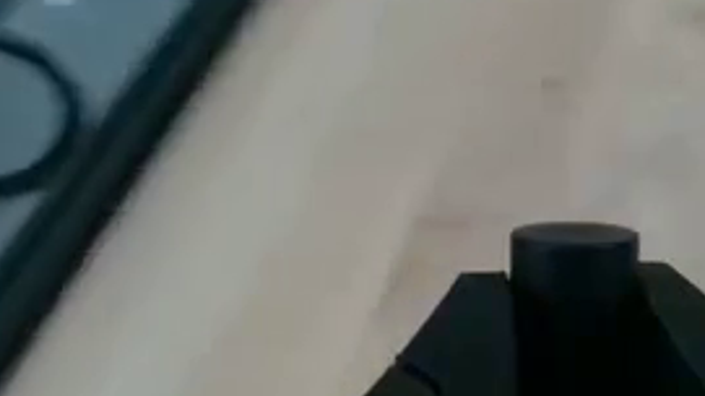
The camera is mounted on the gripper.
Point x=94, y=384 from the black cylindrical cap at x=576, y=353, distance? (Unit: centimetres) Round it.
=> It's about 25 cm.
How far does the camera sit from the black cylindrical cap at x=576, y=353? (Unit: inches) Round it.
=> Close to 4 in.
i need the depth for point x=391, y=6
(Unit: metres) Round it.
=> Looks like 0.38 m.
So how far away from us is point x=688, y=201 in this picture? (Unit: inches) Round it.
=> Close to 12 in.
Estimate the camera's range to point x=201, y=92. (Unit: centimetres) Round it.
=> I'd estimate 37 cm.
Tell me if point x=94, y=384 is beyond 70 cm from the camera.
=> No.
